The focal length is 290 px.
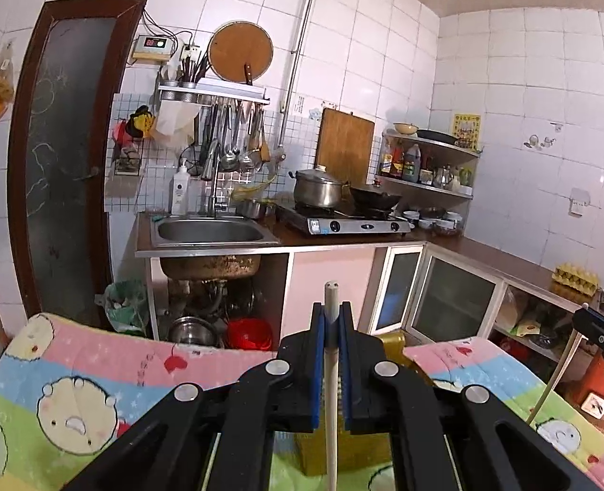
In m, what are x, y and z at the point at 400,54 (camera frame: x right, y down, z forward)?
(0.735, -1.496, 1.843)

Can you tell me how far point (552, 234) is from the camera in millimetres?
1389

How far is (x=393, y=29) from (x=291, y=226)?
1751 mm

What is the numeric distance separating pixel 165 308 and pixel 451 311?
5.519 feet

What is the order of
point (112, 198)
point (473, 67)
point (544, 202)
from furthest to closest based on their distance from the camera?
point (473, 67)
point (544, 202)
point (112, 198)

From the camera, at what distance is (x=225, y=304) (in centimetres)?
152.9

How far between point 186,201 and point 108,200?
440 millimetres

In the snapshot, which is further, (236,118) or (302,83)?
(302,83)

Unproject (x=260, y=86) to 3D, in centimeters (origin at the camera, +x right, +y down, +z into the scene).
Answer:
(-24.7, -87.7, 145.4)

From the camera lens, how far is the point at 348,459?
0.281 metres

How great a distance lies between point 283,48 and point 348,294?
146.4cm

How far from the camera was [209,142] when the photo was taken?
4.510ft

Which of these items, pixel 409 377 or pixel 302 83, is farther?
pixel 302 83

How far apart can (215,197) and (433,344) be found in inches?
49.25

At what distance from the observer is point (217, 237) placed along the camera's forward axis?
119.4 cm

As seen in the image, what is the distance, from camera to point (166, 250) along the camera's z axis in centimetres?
94.2

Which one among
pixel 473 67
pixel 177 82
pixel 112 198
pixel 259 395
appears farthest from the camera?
pixel 473 67

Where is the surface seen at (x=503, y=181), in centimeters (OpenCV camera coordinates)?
(141.5, -45.2, 168.3)

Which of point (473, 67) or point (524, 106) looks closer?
point (524, 106)

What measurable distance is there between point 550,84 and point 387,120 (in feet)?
4.309

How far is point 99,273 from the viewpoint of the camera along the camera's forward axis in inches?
52.52

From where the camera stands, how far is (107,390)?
33.4cm

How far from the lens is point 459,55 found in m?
1.829
